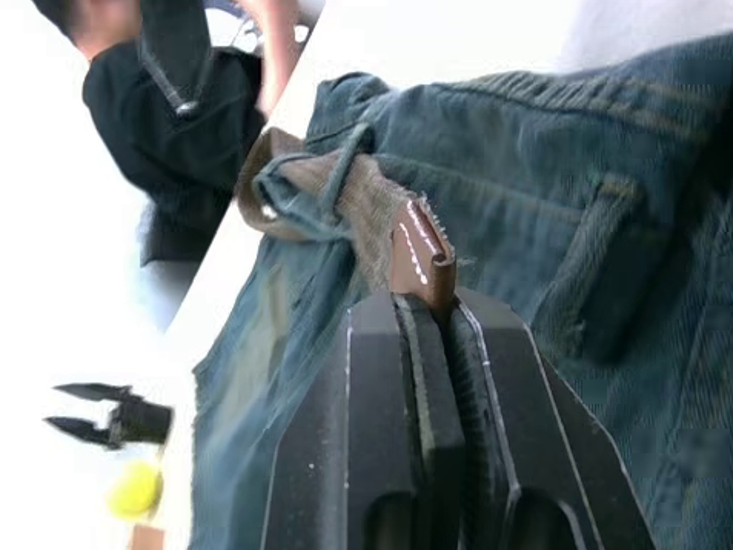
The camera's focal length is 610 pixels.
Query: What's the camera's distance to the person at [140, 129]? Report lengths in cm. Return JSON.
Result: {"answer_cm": 95.8}
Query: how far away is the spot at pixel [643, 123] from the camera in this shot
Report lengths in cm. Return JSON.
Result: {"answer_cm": 16.0}
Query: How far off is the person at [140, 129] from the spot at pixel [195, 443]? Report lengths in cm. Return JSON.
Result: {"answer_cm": 57.6}
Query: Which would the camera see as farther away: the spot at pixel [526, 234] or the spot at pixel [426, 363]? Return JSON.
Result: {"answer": "spot at pixel [526, 234]"}
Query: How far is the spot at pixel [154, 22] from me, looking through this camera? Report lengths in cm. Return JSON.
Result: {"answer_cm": 23.2}
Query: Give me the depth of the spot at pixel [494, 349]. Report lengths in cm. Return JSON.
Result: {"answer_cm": 7.0}
